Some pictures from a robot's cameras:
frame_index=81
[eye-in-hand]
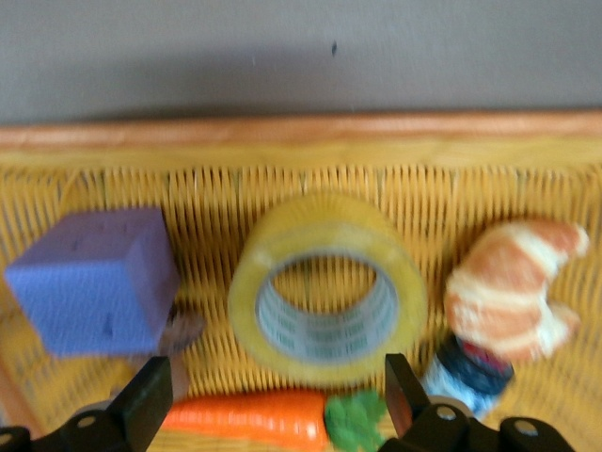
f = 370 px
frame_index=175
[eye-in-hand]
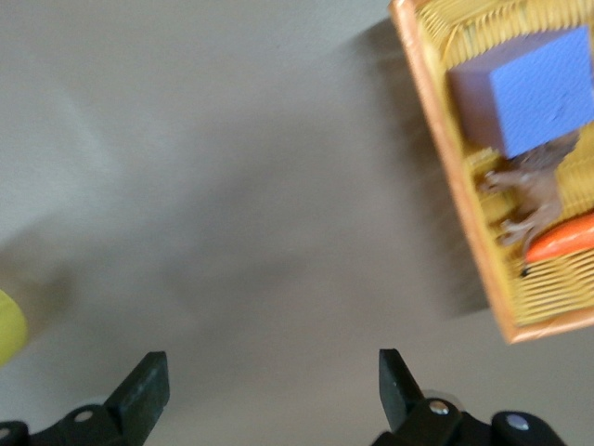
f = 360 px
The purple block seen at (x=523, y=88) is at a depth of 22.4 cm.
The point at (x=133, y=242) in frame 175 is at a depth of 36.0 cm.
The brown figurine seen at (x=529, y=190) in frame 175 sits 28.5 cm from the camera.
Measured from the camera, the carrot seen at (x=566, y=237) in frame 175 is 30.9 cm away.
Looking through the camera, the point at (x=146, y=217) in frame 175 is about 34.9 cm away.
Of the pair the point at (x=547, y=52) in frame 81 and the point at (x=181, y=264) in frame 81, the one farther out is the point at (x=181, y=264) in frame 81.
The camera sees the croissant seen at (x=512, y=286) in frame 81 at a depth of 20.4 cm.
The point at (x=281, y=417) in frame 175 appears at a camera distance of 43.0 cm.
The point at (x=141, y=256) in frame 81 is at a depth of 19.2 cm.
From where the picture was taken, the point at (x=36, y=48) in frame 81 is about 20.0 cm away.
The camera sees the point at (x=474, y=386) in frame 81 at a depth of 23.7 cm.
